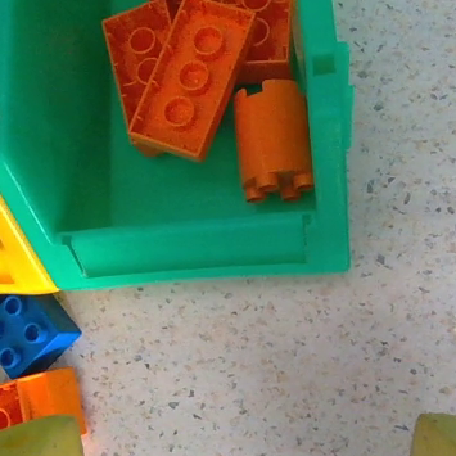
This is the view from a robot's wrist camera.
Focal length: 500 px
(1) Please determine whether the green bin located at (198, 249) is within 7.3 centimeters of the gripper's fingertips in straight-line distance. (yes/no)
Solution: No.
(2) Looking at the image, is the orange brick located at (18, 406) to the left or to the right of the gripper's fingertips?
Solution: left
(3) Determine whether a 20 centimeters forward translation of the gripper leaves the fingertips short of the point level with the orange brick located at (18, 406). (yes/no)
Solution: No.
